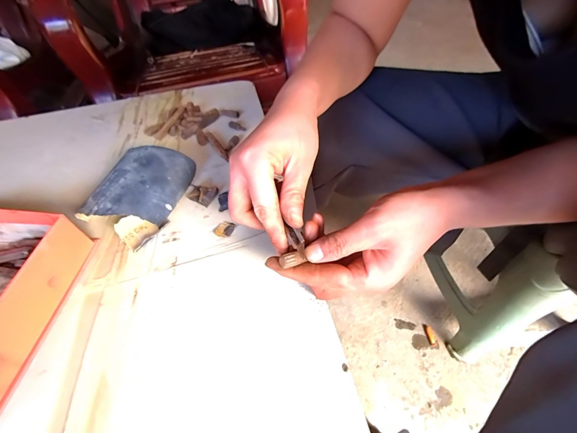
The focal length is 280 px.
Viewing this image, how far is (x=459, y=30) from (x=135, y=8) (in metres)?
1.612

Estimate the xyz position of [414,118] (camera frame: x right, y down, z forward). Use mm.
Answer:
(202, -158, 448)

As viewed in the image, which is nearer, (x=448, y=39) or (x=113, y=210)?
(x=113, y=210)

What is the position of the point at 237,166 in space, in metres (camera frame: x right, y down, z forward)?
(-0.043, -0.042, 0.234)

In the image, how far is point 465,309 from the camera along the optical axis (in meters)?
0.571

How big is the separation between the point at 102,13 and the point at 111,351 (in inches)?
67.26

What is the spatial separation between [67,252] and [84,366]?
0.109 metres

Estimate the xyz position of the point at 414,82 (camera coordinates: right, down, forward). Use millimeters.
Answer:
(199, -211, 439)

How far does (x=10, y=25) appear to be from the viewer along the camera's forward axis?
1.042 meters

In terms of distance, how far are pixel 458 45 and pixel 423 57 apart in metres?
0.178

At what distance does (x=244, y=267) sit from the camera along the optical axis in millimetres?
286

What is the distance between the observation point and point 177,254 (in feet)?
0.965

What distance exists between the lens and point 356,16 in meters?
0.334

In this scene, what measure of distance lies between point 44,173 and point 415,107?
1.848ft

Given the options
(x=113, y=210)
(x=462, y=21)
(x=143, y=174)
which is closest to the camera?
(x=113, y=210)

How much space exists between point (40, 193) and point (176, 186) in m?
0.196

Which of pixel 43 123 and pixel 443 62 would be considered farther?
pixel 443 62

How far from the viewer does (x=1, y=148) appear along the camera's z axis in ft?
1.430

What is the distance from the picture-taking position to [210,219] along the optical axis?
32.2 cm

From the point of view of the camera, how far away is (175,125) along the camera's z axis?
435 millimetres

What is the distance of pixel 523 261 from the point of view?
44.7 cm

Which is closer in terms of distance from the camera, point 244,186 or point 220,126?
point 244,186

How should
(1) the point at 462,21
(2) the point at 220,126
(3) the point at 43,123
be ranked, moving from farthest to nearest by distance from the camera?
(1) the point at 462,21 > (3) the point at 43,123 > (2) the point at 220,126
